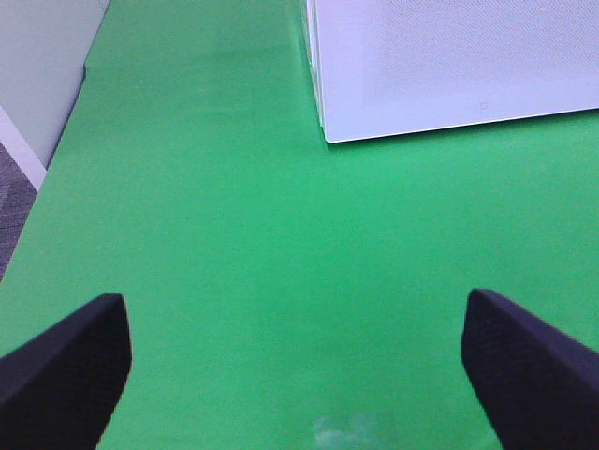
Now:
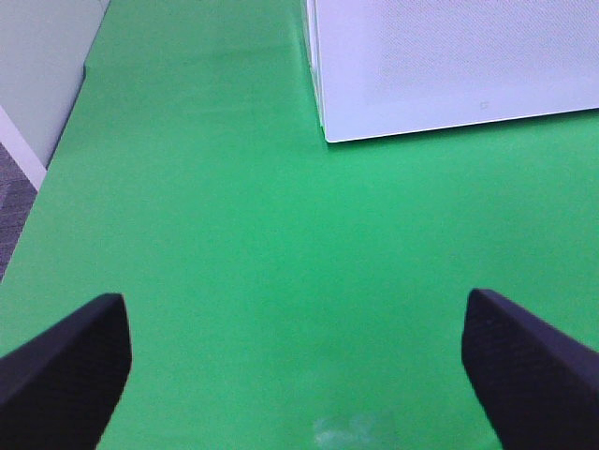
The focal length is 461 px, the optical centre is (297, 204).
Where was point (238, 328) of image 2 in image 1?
[238, 329]
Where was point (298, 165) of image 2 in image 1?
[298, 165]
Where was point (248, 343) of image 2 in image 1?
[248, 344]
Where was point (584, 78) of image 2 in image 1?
[584, 78]
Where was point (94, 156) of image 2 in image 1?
[95, 156]
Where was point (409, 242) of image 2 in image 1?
[409, 242]
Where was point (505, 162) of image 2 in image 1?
[505, 162]
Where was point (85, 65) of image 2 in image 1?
[85, 65]
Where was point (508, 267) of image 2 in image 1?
[508, 267]
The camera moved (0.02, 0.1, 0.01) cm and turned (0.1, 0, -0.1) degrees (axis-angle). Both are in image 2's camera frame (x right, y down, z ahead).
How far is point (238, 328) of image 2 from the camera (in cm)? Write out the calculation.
Same point in image 1: (238, 329)
Lens distortion: small
Corrected for the turn = (238, 329) rotated by (-0.1, 0, 0.1) degrees = (238, 330)
Disparity in y = 330 - 328 = 2 px, too small to triangulate
Estimated depth ≈ 40.3 cm
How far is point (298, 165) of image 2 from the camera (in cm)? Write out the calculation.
Same point in image 1: (298, 165)
Lens distortion: small
Corrected for the turn = (298, 165) rotated by (-0.1, 0, 0.1) degrees = (298, 166)
Disparity in y = 166 - 165 = 1 px, too small to triangulate
Estimated depth ≈ 53.9 cm
